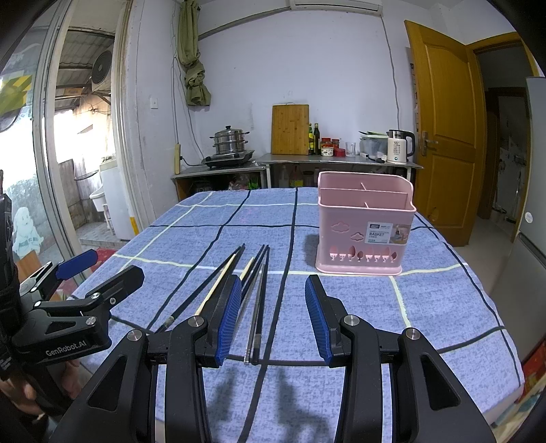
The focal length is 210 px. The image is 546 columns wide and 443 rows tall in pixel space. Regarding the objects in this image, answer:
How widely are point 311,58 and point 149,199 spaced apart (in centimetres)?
170.9

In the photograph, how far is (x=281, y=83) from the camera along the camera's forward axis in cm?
146.9

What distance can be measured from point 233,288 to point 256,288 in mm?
205

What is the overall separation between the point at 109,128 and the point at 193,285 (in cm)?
286.2

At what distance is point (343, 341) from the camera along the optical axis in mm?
68

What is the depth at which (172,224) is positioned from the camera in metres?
0.534

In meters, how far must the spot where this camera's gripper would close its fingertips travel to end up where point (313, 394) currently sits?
0.123

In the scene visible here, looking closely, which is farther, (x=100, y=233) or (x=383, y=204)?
(x=100, y=233)

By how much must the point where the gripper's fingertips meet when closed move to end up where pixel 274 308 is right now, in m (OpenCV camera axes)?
(0.003, 0.066, 0.129)

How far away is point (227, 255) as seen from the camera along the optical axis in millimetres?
385

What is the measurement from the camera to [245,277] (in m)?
0.320

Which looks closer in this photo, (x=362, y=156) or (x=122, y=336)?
(x=122, y=336)

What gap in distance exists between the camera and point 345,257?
0.304 m

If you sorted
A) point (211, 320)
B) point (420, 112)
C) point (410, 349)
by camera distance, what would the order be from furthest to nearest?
1. point (420, 112)
2. point (211, 320)
3. point (410, 349)

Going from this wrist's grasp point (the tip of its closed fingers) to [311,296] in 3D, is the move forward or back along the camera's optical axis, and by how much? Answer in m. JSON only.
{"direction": "back", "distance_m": 0.028}

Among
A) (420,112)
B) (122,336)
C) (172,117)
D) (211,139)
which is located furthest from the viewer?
(211,139)

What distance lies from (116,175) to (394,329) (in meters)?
2.036

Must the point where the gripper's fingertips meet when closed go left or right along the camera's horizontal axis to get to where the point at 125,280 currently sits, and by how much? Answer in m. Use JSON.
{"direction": "left", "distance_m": 0.108}

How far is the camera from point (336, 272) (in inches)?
12.33

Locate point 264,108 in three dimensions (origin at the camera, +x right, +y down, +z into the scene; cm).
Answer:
(-5.7, -103.5, 159.1)

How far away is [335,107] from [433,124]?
0.827m

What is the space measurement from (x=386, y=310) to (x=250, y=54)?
2.036 meters

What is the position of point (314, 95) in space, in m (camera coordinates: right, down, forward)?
(0.354, -1.116, 1.472)

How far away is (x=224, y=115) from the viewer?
1656 mm

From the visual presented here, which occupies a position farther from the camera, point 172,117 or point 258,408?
point 172,117

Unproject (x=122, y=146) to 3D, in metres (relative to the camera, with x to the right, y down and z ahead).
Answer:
(-0.992, -0.555, 1.059)

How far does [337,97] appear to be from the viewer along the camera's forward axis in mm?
1444
